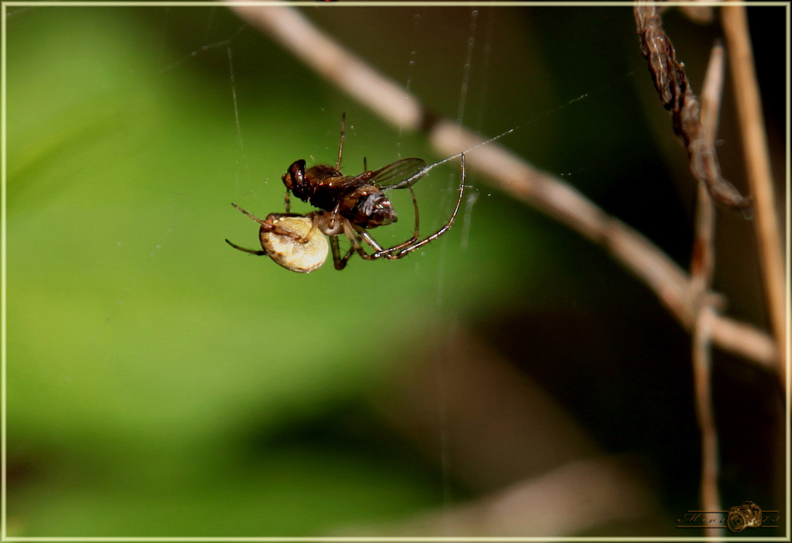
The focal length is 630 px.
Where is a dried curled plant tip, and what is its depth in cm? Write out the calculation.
Position in the image: (684, 107)
Endpoints: (637, 5), (729, 207)
Size in the image = √((729 − 637)² + (207 − 5)²) = 222 px
Actual size ≈ 1.3 cm
Distance = focal length × actual size / size in the image = 630 × 1.3 / 222 = 3.7 cm
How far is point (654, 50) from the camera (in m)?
0.037
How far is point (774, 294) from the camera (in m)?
0.051
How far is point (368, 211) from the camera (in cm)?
5.2
